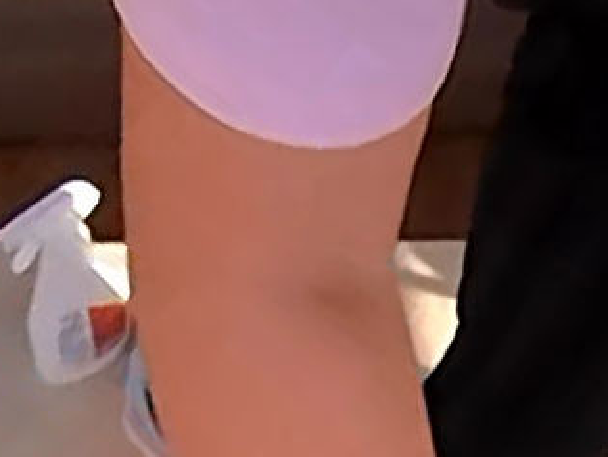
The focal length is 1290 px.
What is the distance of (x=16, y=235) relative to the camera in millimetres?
1022

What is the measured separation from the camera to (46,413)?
120.6cm

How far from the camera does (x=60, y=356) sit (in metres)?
1.172

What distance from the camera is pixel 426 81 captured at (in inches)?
11.99

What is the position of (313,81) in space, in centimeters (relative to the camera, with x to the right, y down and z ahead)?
(0.2, -3.2, 28.4)

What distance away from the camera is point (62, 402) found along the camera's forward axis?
47.66 inches

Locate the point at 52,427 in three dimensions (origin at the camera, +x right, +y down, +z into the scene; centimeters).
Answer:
(-23.3, 18.4, 119.7)

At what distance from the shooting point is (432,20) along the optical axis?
11.57 inches

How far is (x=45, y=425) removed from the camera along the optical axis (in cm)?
119.9

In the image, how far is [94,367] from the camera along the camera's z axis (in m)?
1.201

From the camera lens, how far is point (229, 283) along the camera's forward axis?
322 millimetres
